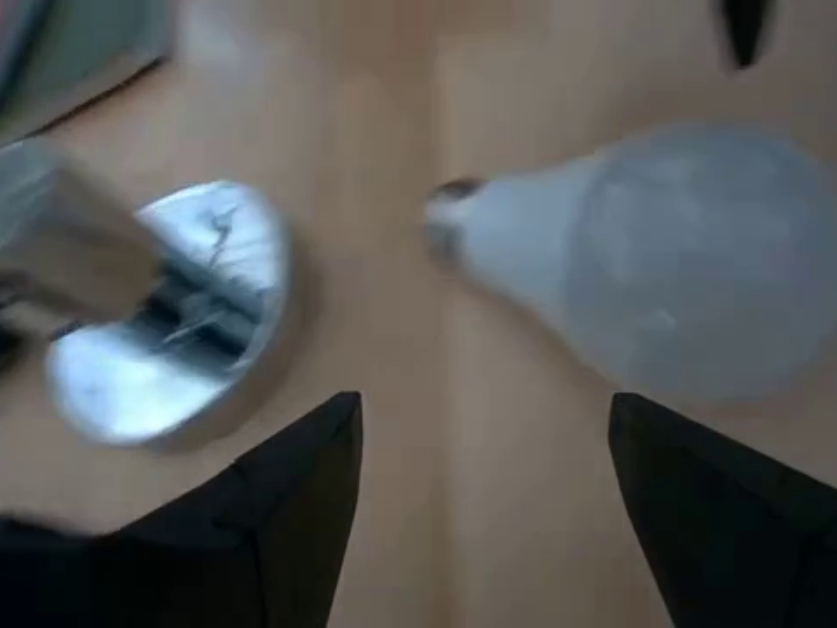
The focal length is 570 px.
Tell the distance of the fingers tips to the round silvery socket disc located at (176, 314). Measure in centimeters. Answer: About 11.9 centimeters
